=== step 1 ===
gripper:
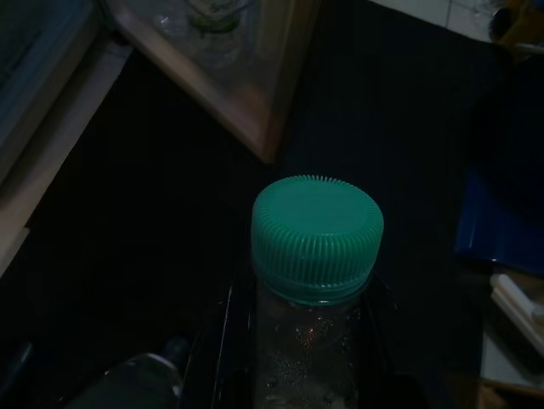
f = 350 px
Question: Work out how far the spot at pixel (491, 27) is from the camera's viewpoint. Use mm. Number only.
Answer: 1029

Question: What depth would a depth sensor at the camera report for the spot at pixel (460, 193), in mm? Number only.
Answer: 823

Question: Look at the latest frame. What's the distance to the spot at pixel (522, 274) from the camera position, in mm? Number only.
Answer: 763

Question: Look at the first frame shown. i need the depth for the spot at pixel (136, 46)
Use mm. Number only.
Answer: 801

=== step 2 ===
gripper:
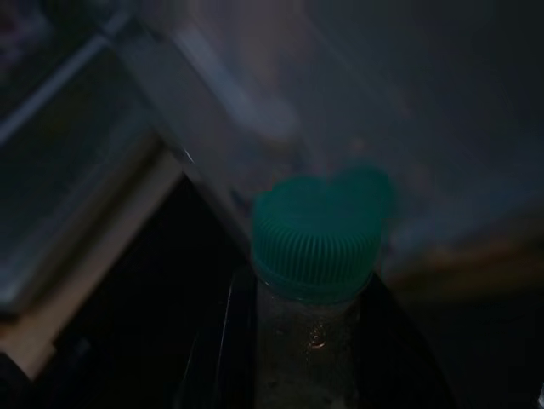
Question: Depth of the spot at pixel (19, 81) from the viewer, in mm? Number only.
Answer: 466

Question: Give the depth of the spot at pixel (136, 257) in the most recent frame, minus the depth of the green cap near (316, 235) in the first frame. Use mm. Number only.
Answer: 623

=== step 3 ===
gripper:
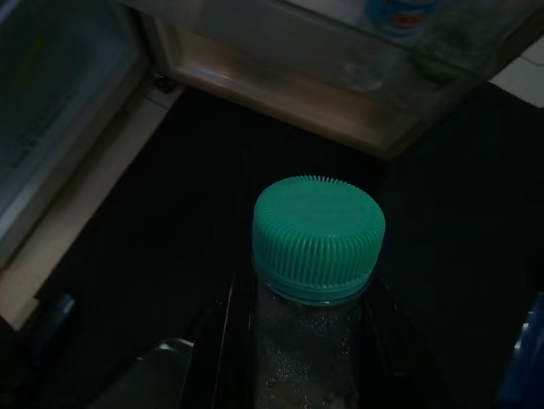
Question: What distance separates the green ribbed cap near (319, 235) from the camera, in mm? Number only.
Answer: 66

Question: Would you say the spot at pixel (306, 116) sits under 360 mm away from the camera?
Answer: no

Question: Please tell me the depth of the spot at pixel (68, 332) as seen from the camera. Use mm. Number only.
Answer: 625

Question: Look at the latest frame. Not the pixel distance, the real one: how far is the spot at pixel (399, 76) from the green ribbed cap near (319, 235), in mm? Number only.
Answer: 361

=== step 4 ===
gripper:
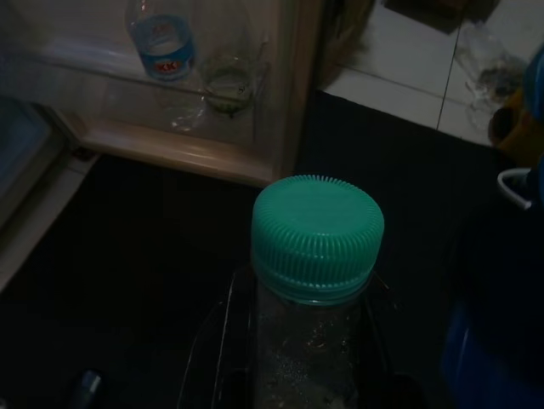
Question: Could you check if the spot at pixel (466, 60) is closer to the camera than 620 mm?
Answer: no

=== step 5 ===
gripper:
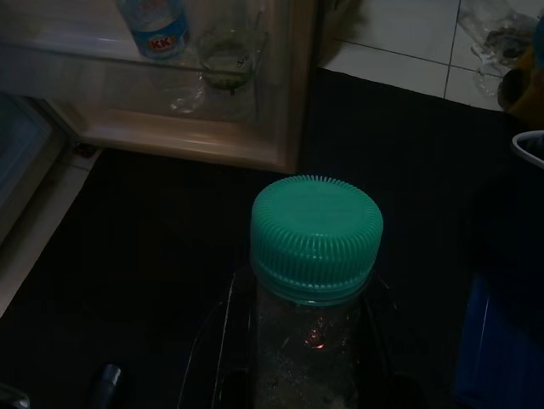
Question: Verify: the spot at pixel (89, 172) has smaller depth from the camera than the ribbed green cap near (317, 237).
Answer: no

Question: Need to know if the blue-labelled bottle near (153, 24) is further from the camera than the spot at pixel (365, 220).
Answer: yes

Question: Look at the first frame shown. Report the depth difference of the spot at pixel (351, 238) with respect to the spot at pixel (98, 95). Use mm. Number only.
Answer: -719

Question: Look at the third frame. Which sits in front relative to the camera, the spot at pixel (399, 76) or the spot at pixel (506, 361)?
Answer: spot at pixel (399, 76)

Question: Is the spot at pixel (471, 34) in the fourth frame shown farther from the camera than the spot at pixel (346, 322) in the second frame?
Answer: yes

